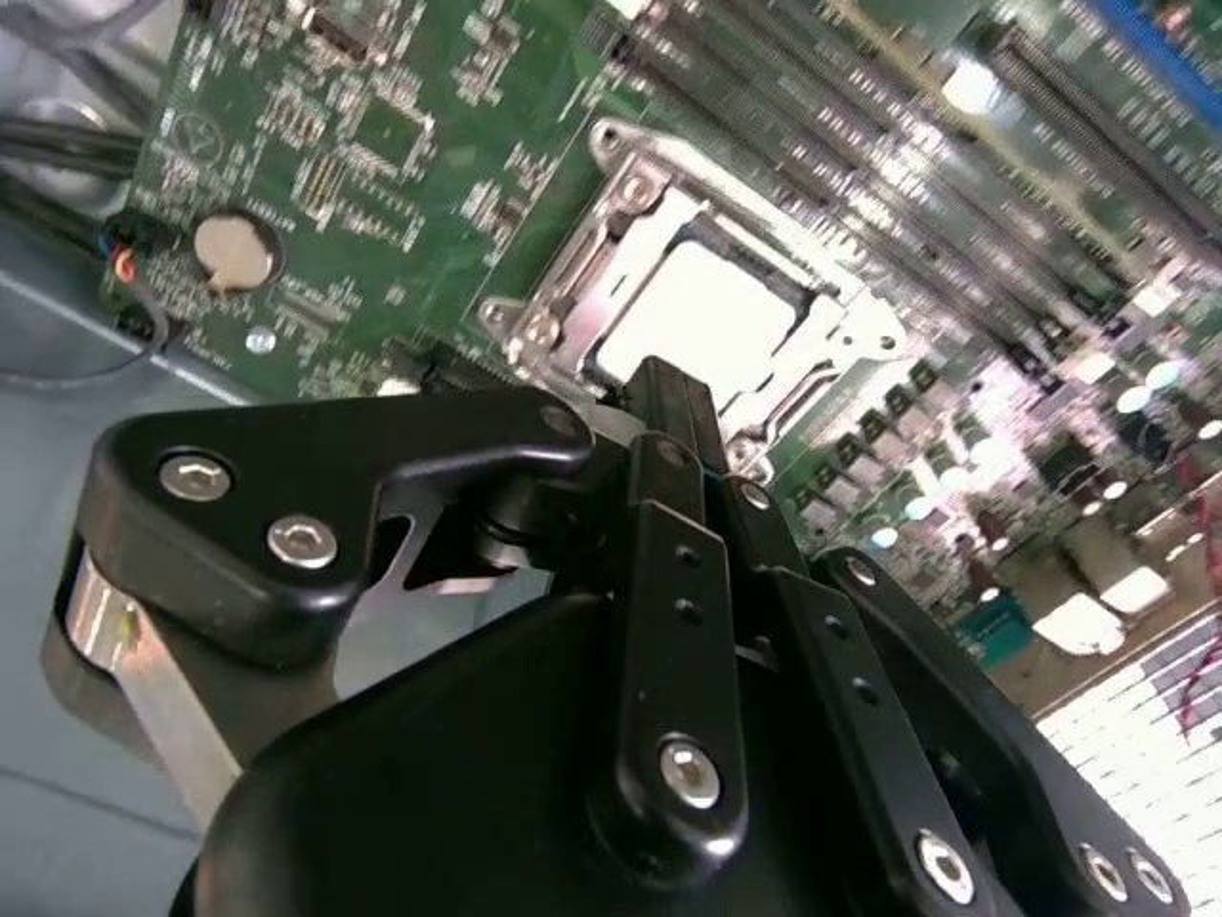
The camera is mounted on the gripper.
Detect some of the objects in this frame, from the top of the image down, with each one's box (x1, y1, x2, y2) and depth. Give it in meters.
green motherboard: [128, 0, 1222, 608]; 0.193 m
red wire: [113, 248, 136, 285]; 0.186 m
red wire: [1178, 453, 1222, 737]; 0.221 m

